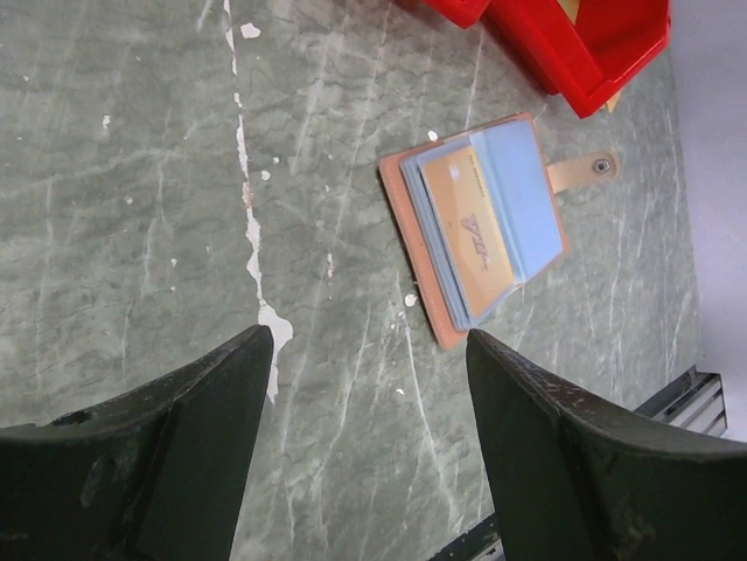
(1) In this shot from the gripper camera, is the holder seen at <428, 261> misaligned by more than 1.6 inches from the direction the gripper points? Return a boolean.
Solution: True
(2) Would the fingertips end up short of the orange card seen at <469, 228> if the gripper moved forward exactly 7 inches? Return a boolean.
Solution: False
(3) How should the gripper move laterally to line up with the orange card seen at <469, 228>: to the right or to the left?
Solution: Right.
